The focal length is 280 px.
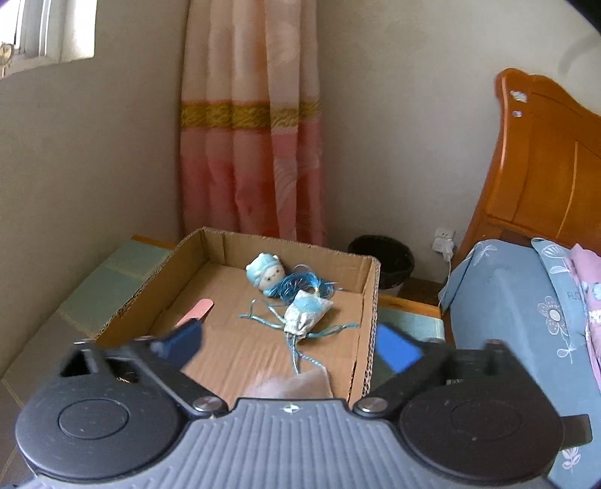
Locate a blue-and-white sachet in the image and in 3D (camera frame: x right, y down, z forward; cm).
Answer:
(306,314), at (1.7, 6.3, 31.2)

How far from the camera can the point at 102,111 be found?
0.356m

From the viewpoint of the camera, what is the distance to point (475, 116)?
0.724m

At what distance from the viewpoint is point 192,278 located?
0.382m

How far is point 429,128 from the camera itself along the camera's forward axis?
0.809 metres

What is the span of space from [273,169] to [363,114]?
1.487ft

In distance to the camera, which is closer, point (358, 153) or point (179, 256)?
point (179, 256)

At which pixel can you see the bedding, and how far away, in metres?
(518, 301), 0.545 metres

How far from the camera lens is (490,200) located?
0.725 meters

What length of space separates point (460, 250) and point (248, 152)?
841mm

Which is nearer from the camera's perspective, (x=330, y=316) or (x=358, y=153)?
(x=330, y=316)

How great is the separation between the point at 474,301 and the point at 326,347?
2.226 ft

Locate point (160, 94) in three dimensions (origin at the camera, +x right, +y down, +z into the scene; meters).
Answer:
(-0.289, -0.359, 0.491)

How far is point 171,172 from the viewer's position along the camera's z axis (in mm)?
625

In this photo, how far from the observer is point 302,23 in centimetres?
49.7

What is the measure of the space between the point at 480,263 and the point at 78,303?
3.347ft

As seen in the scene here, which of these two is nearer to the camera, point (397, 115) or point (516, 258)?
point (516, 258)

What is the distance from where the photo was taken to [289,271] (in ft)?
1.260

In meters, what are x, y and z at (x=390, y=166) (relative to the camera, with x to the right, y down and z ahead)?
(0.358, -0.331, 0.926)
